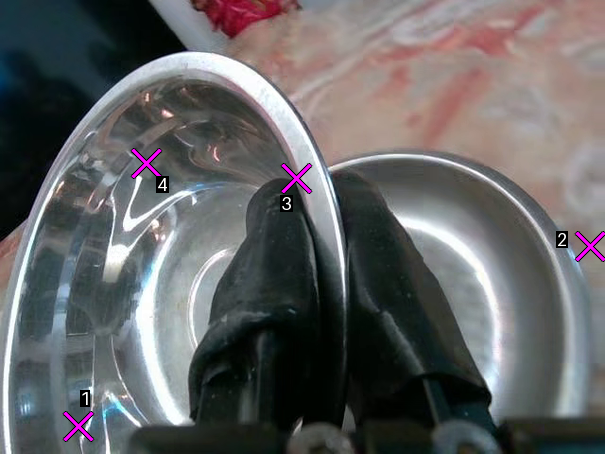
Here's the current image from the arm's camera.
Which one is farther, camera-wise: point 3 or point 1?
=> Point 1
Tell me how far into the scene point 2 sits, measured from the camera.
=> 145mm
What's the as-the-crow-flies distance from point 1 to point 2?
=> 208mm
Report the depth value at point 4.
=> 149mm
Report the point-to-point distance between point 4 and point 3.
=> 96mm
